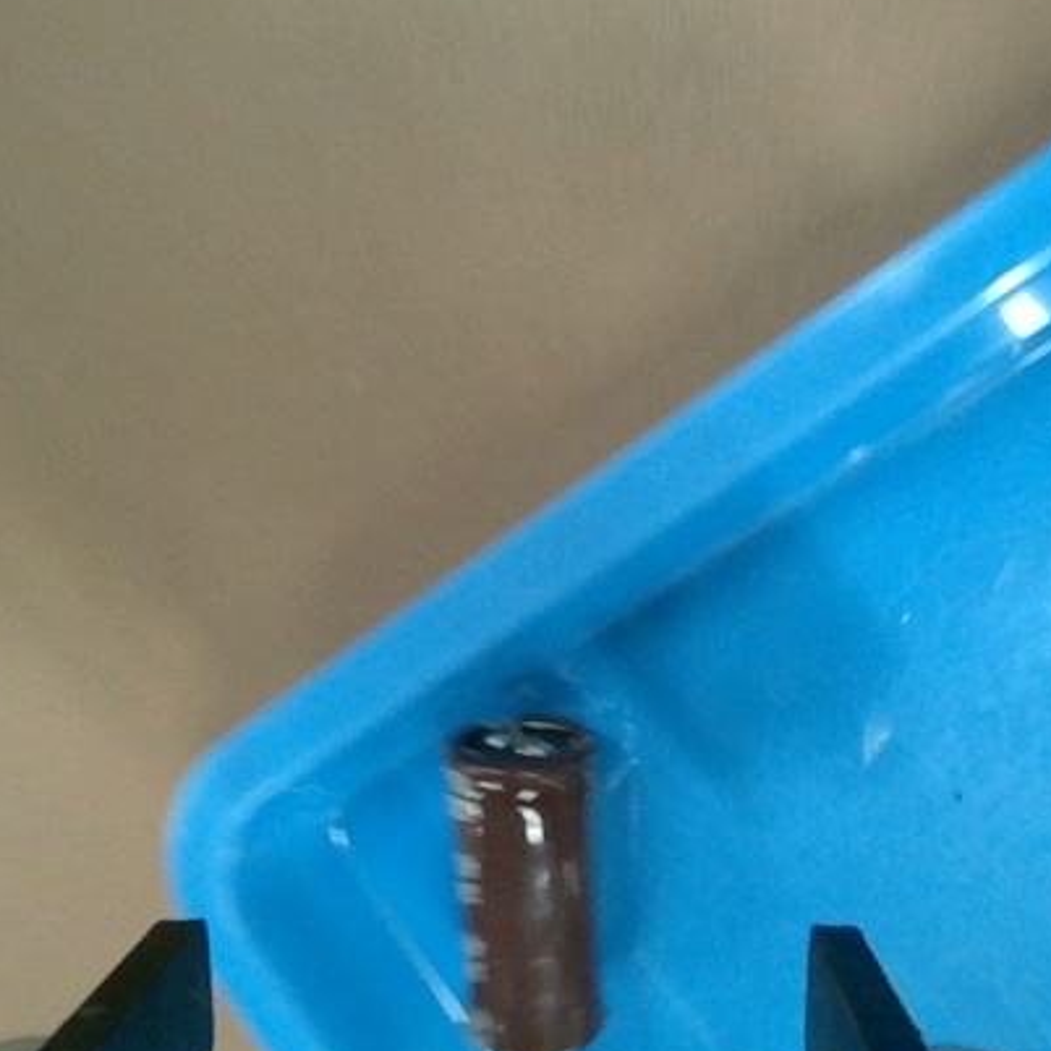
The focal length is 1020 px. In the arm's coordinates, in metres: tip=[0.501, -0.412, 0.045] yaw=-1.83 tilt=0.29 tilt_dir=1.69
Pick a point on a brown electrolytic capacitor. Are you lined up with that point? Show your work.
Brown electrolytic capacitor: pixel (526, 887)
Spot straight below the gripper: (546, 917)
Error right in the picture ≈ -0.003 m
Error up in the picture ≈ 0.005 m
Picture right, in the arm's axes = (cos(yaw), sin(yaw)) = (cos(-1.83), sin(-1.83)) = (-0.256, -0.967)
Picture up, in the arm's axes = (-sin(yaw), cos(yaw)) = (0.967, -0.256)
Move = error right * picture right + error up * picture up = -0.003 * (-0.256, -0.967) + 0.005 * (0.967, -0.256) = (0.006, 0.002) m
Target = tip + move = (0.501, -0.412) + (0.006, 0.002) = (0.507, -0.410) m
Length of the move = sqrt(0.006^2 + 0.002^2) = 0.006 m
Lined up (within 0.02 m)? 0.006 < 0.02, so yes
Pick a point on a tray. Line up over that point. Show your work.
Tray: pixel (984, 636)
Spot straight below the gripper: (546, 917)
Error right in the picture ≈ 0.075 m
Error up in the picture ≈ 0.050 m
Picture right, in the arm's axes = (cos(yaw), sin(yaw)) = (cos(-1.83), sin(-1.83)) = (-0.256, -0.967)
Picture up, in the arm's axes = (-sin(yaw), cos(yaw)) = (0.967, -0.256)
Move = error right * picture right + error up * picture up = 0.075 * (-0.256, -0.967) + 0.050 * (0.967, -0.256) = (0.029, -0.085) m
Target = tip + move = (0.501, -0.412) + (0.029, -0.085) = (0.530, -0.497) m
Length of the move = sqrt(0.029^2 + (-0.085)^2) = 0.090 m
Already lined up (within 0.02 m)? 0.090 >= 0.02, so no
